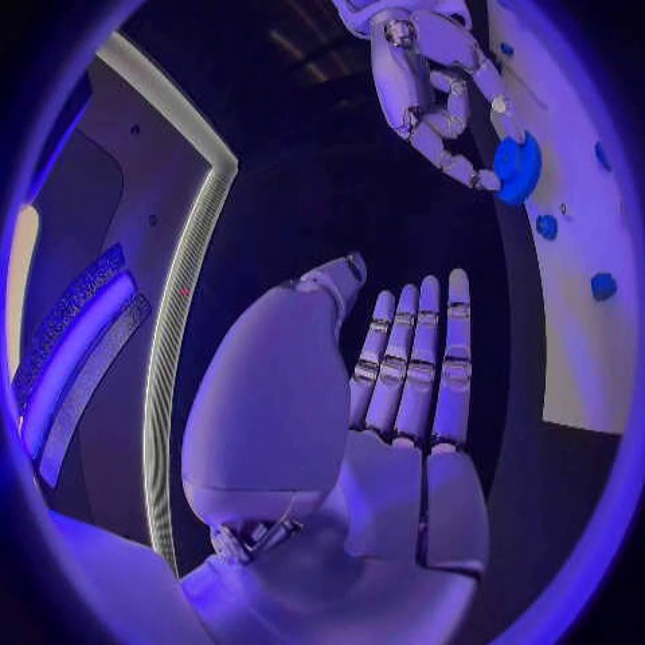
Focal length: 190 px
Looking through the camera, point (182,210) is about 111 centimeters away.
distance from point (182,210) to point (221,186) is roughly 40 centimeters
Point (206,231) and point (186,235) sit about 17 centimeters from each other.
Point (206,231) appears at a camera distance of 124 centimeters.
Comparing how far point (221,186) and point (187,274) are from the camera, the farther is point (221,186).
